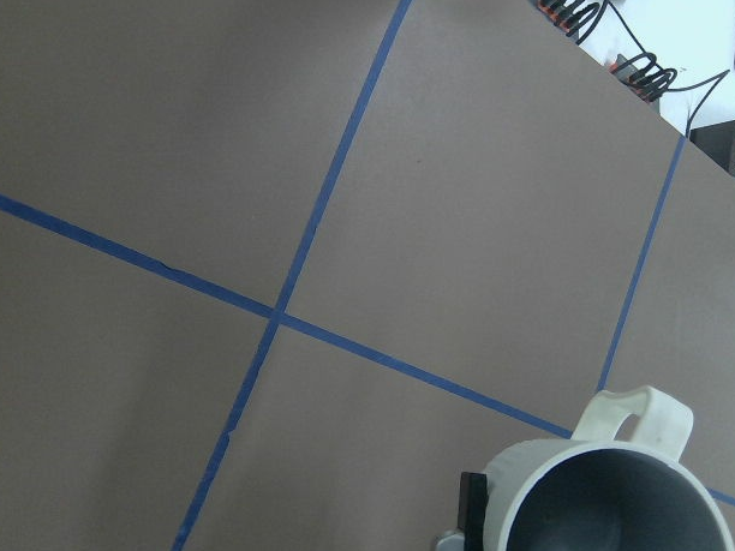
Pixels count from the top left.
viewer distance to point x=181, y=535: 17 inches
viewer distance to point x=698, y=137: 33 inches
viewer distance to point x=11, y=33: 15 inches
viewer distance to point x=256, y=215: 18 inches
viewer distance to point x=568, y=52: 24 inches
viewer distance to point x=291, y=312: 19 inches
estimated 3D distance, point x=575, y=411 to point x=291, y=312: 14 inches
